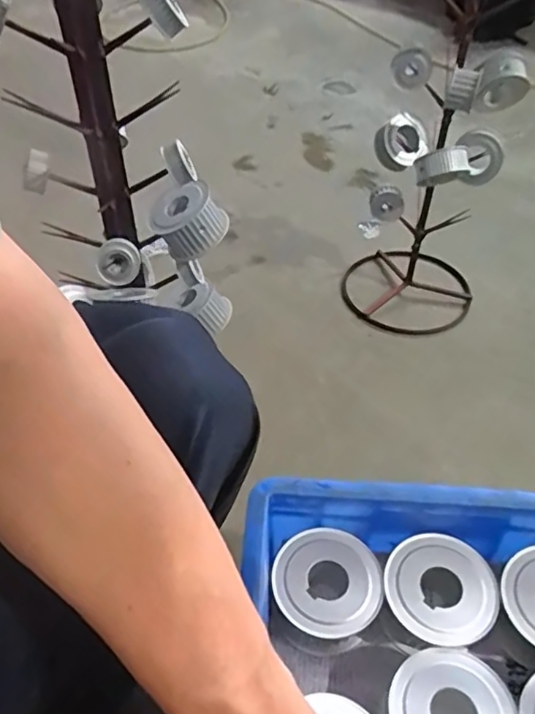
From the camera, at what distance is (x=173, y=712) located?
0.249 m

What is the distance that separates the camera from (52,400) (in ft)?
0.756

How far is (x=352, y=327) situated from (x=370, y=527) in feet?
1.856

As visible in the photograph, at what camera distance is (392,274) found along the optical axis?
1060 mm

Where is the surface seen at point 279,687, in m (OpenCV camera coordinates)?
(0.005, 0.156, 0.265)

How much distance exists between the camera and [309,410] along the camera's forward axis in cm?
88.2

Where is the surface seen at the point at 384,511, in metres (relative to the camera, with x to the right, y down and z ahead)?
(0.092, 0.124, 0.454)

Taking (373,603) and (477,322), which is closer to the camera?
(373,603)

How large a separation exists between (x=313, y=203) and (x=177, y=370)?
0.949 metres

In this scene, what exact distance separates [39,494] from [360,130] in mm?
1398

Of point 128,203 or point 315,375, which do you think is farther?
point 315,375

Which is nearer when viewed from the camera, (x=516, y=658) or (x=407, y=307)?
(x=516, y=658)

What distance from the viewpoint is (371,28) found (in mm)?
1815

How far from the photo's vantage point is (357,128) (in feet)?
4.825

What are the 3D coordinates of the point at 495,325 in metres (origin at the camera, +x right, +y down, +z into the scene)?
(0.365, -0.047, 0.944)

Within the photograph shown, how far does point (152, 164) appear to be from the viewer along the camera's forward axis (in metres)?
1.511

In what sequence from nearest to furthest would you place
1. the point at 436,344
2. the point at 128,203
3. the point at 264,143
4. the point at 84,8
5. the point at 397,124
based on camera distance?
the point at 84,8 → the point at 128,203 → the point at 397,124 → the point at 436,344 → the point at 264,143

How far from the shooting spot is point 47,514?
0.232 metres

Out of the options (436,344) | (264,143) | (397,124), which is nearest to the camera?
(397,124)

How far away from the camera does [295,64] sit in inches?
61.39

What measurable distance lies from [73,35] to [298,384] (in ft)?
1.806

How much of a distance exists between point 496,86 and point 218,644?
0.749 metres

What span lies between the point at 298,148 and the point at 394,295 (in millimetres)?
521
